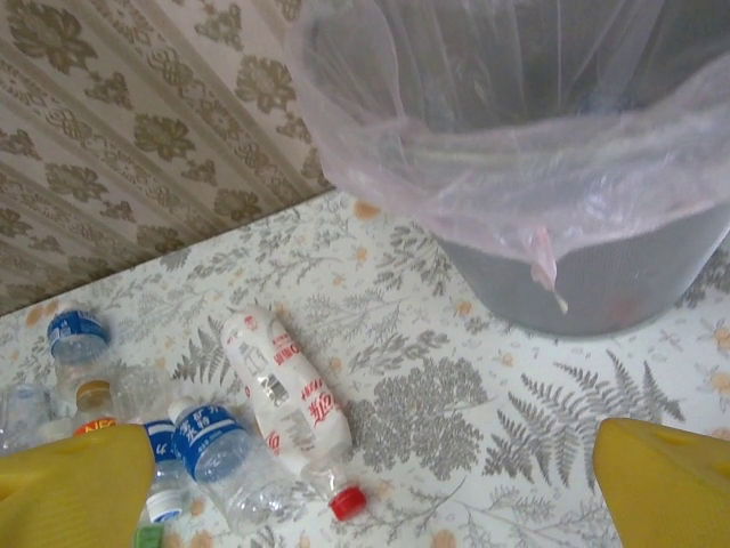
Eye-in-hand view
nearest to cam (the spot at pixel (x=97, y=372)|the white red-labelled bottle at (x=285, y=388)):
The white red-labelled bottle at (x=285, y=388)
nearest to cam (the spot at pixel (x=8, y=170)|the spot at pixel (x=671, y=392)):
The spot at pixel (x=671, y=392)
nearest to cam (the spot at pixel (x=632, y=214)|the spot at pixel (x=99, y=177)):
The spot at pixel (x=632, y=214)
